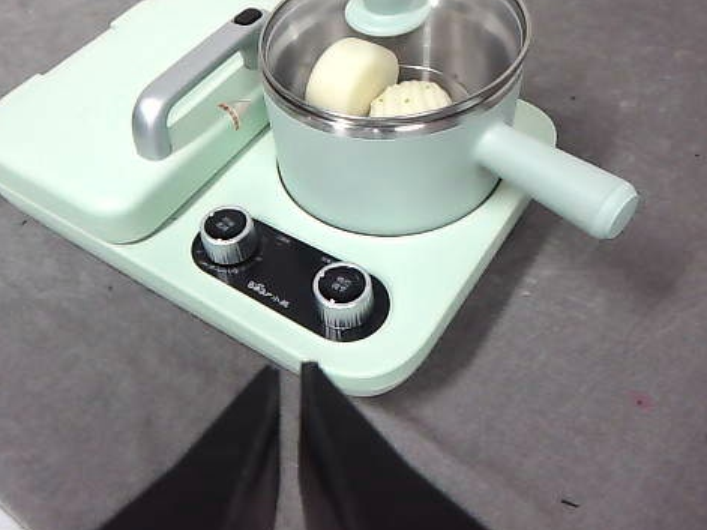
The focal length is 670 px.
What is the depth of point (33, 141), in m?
0.466
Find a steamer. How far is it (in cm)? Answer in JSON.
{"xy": [395, 153], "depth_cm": 36.4}
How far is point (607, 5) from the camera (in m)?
0.638
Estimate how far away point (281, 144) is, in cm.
41.4
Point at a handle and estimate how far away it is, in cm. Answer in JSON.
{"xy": [553, 180], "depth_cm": 34.6}
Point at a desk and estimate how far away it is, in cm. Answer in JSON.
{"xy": [635, 319], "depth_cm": 42.0}
